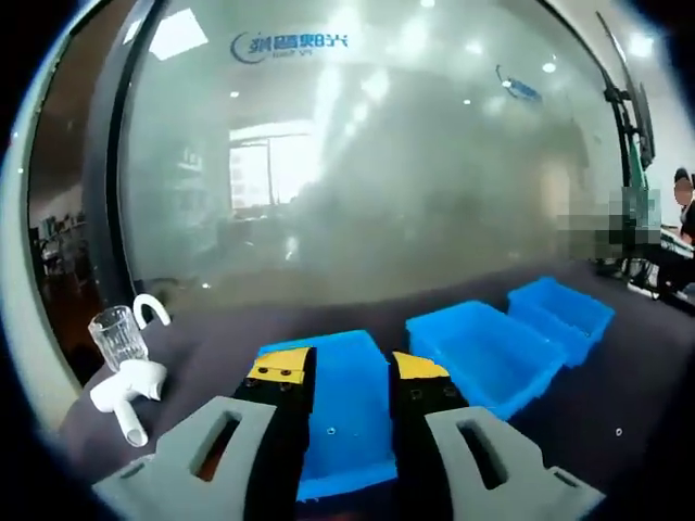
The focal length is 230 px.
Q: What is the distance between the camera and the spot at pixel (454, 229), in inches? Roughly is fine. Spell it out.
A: eighteen inches
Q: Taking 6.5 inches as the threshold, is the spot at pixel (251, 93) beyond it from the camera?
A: yes
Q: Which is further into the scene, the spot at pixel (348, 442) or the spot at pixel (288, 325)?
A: the spot at pixel (288, 325)
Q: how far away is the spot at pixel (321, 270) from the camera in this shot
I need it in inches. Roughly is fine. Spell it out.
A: seventeen inches
